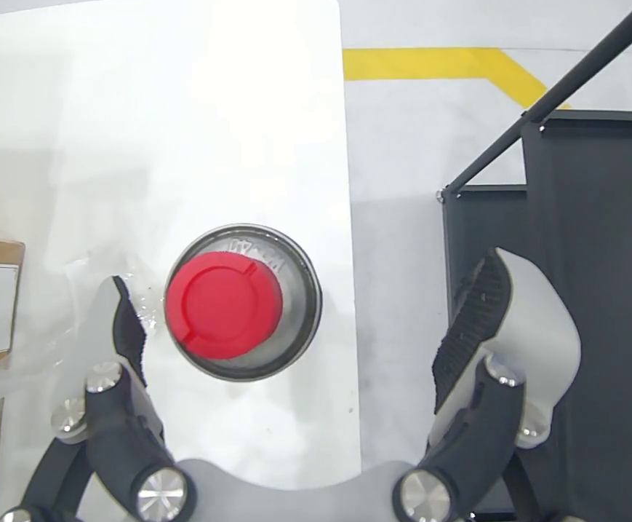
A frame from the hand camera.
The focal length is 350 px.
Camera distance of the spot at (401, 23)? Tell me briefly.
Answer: The depth is 1034 mm.
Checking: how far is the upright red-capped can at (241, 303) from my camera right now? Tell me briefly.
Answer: 102 mm, roughly.
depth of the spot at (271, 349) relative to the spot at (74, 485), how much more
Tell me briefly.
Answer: The spot at (271, 349) sits 51 mm further back.
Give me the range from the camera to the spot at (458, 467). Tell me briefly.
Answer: Roughly 65 mm.
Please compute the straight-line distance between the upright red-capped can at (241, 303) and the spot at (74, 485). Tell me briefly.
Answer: 57 mm or so.
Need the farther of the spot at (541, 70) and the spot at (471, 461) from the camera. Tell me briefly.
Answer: The spot at (541, 70), by depth.
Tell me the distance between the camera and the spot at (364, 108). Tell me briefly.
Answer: Roughly 1011 mm.
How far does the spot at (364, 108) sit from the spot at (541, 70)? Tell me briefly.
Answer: 558 mm
